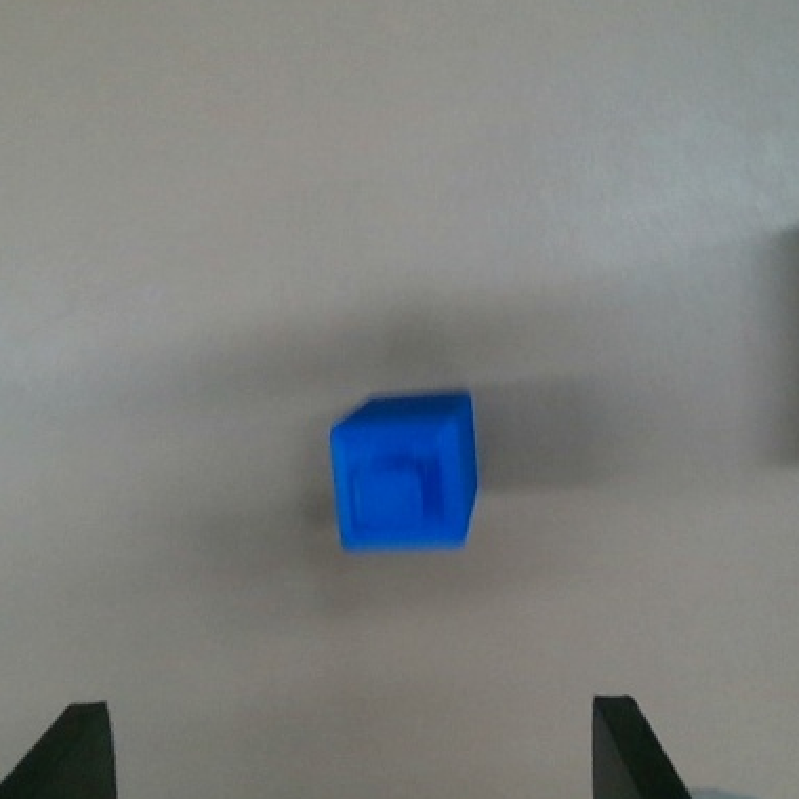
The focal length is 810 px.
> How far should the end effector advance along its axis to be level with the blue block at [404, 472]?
That'd be 0.13 m.
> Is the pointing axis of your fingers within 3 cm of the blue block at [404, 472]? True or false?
true
